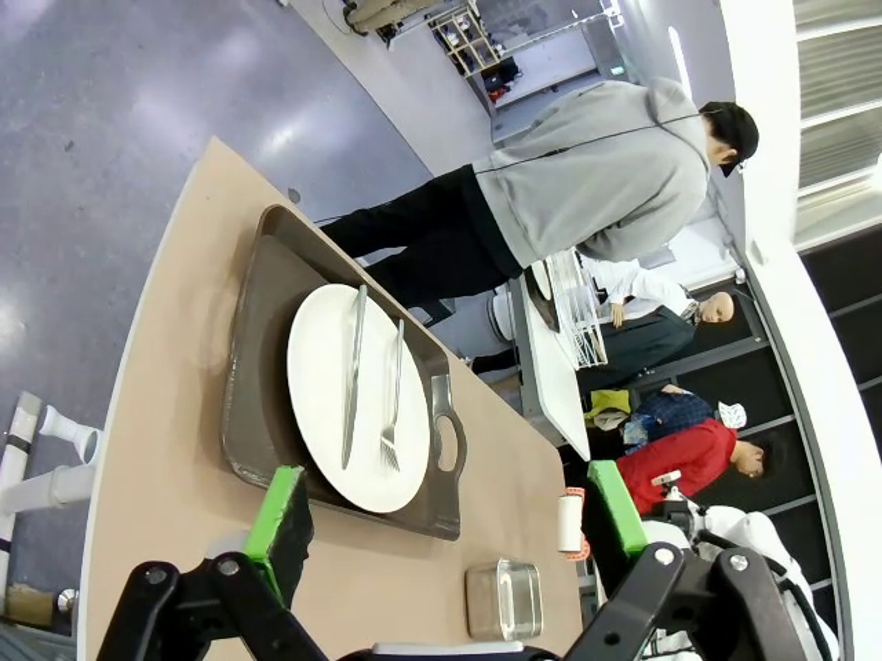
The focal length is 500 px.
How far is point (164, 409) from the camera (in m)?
0.330
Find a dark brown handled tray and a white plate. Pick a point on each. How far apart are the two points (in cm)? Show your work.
Dark brown handled tray: at (292, 262), depth ≈ 52.3 cm
White plate: at (323, 329), depth ≈ 51.2 cm
Gap in the image plane ≈ 8.3 cm
Depth gap = 52.3 - 51.2 = 1.1 cm
Distance = √(gap in the image plane² + depth gap²) = √(8.3² + 1.1²) = 8.4 cm
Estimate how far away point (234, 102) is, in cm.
175.3
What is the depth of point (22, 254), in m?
0.878
